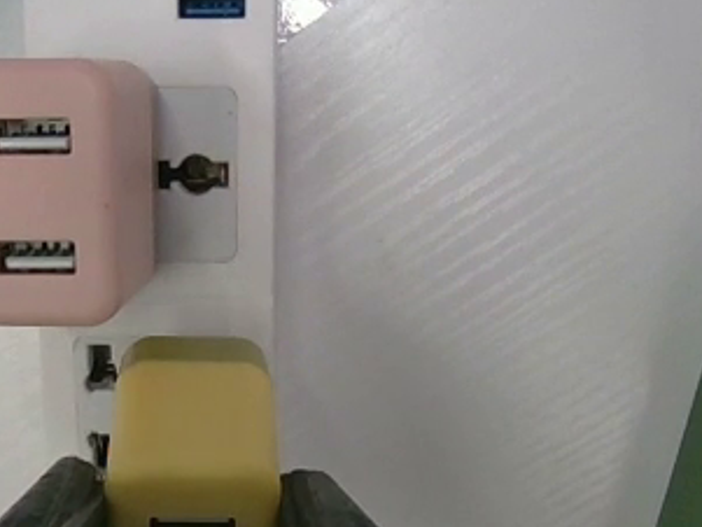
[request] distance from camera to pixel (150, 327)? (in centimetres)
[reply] 18.1 cm
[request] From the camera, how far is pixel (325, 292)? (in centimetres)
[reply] 21.3 cm
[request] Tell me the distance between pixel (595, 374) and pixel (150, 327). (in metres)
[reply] 0.105 m
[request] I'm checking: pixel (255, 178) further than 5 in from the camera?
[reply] Yes
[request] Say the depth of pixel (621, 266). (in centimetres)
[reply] 21.7 cm
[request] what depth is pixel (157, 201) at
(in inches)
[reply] 6.9 in
